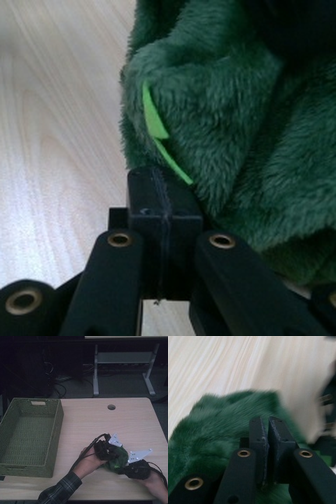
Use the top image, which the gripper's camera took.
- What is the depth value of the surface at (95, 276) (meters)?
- 0.059 meters
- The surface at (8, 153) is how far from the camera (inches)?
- 6.4 inches
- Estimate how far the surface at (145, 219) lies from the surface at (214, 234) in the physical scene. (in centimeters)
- 1.7 centimeters
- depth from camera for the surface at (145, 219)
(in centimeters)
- 7.7 centimeters
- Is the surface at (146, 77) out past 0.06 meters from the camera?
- yes
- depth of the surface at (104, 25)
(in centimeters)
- 21.0 centimeters
